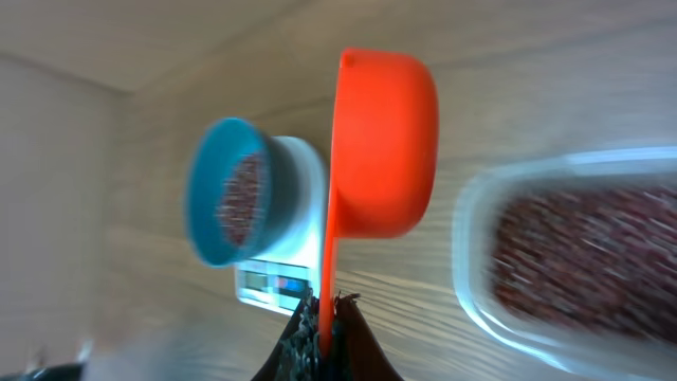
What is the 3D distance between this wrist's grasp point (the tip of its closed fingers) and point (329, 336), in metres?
0.022

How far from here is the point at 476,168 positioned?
30.5 cm

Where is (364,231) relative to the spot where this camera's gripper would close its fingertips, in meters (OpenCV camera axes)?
(0.009, -0.022, 0.007)

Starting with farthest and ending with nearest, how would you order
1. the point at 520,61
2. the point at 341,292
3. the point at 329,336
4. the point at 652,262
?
the point at 341,292
the point at 520,61
the point at 652,262
the point at 329,336

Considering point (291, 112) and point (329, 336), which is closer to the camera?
point (329, 336)

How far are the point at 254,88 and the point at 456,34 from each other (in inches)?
13.22

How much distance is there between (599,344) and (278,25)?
0.543 meters

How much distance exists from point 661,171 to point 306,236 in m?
0.308

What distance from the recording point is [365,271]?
0.366 meters

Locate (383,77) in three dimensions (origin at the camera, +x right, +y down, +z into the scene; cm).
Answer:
(1.4, -3.2, 9.8)

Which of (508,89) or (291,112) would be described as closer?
(508,89)

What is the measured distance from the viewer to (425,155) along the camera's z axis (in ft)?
0.312

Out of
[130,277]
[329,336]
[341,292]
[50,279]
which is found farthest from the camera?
[50,279]

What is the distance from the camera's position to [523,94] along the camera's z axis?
28.7cm

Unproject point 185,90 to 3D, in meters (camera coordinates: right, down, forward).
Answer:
(-0.322, -0.211, 0.732)

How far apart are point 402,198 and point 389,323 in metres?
0.279

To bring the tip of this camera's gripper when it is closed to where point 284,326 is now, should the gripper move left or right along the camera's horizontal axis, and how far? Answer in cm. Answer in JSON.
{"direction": "left", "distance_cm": 6.6}

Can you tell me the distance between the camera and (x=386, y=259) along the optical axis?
35.2 cm

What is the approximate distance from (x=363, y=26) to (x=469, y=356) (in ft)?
1.219

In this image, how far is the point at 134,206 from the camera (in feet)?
2.750

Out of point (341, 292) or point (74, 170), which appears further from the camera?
point (74, 170)

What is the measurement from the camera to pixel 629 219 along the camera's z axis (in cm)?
21.2

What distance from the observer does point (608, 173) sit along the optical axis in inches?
9.00

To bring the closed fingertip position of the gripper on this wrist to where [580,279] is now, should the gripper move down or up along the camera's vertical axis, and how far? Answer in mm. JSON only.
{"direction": "down", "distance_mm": 24}

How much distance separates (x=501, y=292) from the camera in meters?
0.238

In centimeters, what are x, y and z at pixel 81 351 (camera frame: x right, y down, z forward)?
(-71.5, 45.9, 95.7)

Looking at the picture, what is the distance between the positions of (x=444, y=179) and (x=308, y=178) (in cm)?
15.0
